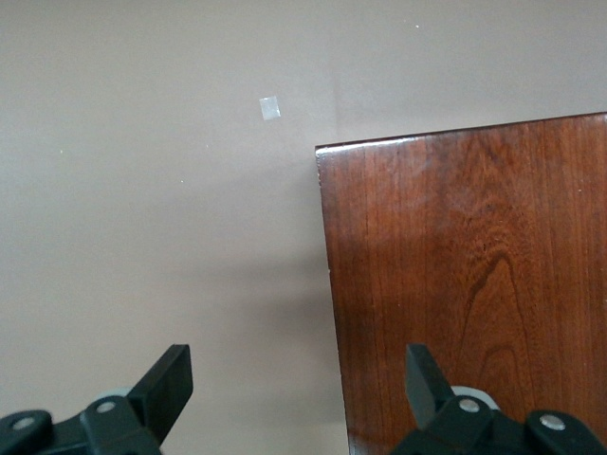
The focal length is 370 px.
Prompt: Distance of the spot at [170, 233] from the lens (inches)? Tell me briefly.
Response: Its depth is about 21.6 inches.

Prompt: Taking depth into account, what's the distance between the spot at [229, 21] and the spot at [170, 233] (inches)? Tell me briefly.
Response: About 12.3 inches.

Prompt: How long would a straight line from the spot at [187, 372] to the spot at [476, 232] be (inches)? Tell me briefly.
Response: That's roughly 10.8 inches.

